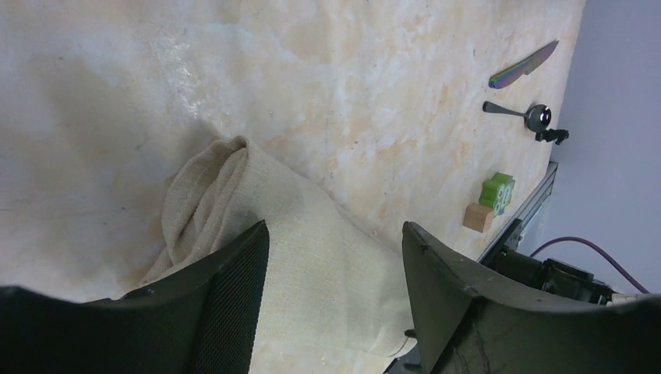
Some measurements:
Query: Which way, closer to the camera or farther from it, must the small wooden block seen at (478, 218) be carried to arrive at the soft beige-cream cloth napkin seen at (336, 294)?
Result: Closer
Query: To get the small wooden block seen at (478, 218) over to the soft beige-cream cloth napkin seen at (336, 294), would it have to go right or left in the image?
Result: Left
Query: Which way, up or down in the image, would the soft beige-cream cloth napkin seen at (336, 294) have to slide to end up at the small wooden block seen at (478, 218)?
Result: Up
